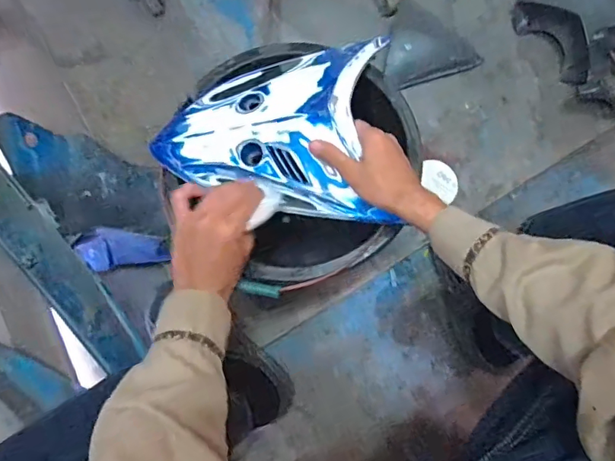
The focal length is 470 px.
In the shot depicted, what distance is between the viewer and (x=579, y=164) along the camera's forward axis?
0.85 meters

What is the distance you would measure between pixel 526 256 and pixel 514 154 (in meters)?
0.54

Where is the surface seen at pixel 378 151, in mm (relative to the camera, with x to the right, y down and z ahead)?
(82, -89, 515)

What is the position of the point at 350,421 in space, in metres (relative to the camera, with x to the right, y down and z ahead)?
(0.078, 0.320, 0.795)

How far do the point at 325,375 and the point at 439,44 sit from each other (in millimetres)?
638

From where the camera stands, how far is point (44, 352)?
753 millimetres

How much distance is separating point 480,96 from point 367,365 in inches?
21.52

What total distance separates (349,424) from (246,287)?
0.37 meters

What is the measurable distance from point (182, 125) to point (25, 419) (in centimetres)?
45.1

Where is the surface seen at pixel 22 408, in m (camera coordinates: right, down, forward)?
(-0.379, 0.239, 0.689)

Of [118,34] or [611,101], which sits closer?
[611,101]

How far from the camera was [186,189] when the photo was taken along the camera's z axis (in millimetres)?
541

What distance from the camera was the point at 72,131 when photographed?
940 millimetres

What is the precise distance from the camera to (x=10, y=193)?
710 mm

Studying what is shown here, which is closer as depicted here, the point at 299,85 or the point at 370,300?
the point at 299,85

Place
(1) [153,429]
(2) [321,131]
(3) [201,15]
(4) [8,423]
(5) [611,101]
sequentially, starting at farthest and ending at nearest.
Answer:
(3) [201,15]
(5) [611,101]
(4) [8,423]
(2) [321,131]
(1) [153,429]

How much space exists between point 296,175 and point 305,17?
1.886 ft

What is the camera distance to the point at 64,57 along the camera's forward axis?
1.00m

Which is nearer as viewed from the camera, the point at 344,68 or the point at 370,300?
the point at 344,68

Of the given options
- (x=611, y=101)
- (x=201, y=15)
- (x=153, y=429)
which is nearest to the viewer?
(x=153, y=429)

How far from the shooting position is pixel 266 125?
0.58 m

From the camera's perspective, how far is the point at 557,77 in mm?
872

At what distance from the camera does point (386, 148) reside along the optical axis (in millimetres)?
513
